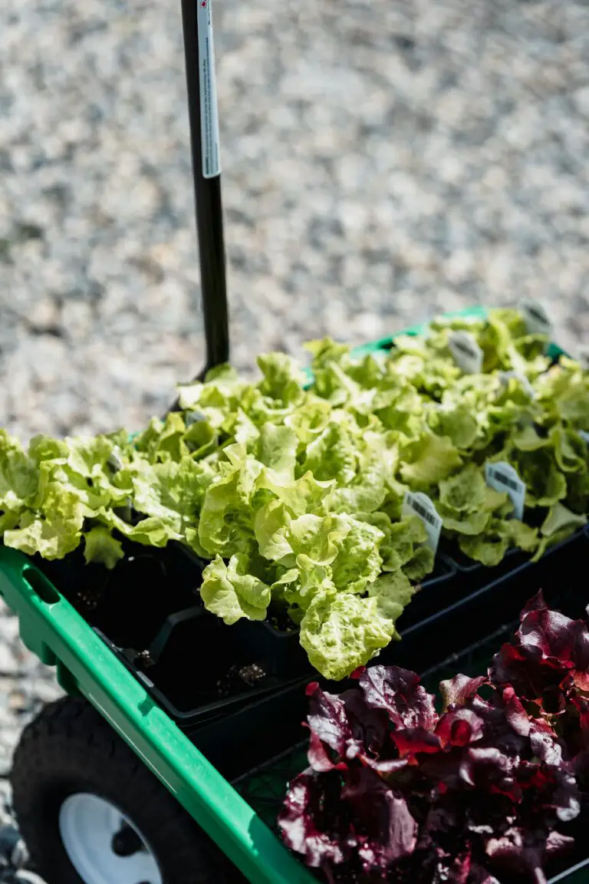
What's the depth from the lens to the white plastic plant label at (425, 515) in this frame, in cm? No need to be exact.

125cm

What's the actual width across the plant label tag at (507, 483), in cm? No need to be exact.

2cm

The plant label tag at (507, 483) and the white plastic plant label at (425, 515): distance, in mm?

91mm

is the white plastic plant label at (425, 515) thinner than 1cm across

No

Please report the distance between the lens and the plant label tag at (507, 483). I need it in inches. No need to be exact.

51in

